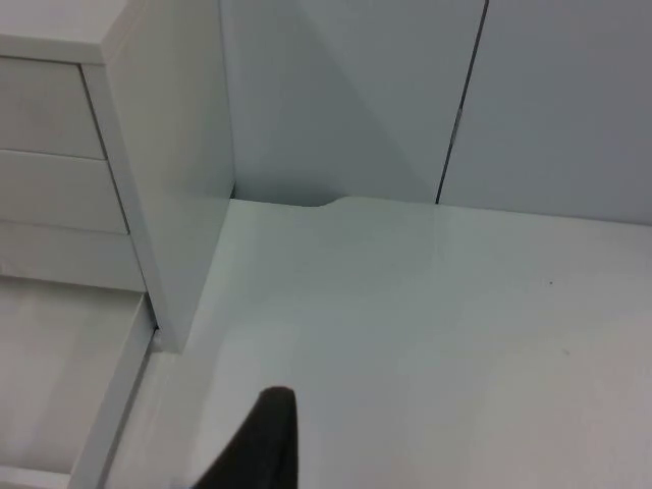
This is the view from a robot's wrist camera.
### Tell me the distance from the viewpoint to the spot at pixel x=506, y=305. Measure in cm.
~67.3 cm

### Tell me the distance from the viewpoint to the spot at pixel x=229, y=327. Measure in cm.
~63.7 cm

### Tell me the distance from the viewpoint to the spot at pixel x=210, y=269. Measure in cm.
~68.6 cm

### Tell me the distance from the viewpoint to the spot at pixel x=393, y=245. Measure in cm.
~72.4 cm

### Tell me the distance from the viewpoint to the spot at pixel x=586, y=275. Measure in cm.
~70.6 cm

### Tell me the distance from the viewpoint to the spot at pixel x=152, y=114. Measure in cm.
~45.7 cm

